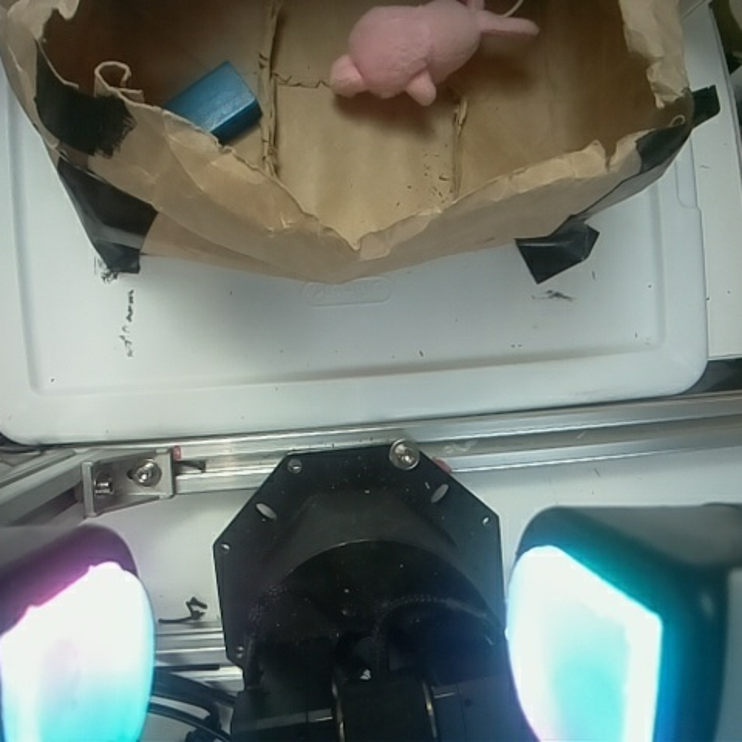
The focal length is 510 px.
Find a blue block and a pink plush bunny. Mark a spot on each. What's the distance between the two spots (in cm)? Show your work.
Blue block: pixel (215, 98), depth ≈ 27.3 cm
Pink plush bunny: pixel (418, 48), depth ≈ 25.0 cm
Gap in the image plane ≈ 10.7 cm
Depth gap = 27.3 − 25.0 = 2.3 cm
Total distance = √(gap in the image plane² + depth gap²) = √(10.7² + 2.3²) = 10.9 cm
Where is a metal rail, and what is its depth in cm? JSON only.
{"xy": [246, 462], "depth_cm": 29.8}
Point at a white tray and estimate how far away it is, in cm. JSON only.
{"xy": [305, 356], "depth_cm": 29.3}
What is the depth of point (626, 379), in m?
0.285
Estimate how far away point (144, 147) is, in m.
0.160
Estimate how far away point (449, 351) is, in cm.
29.0
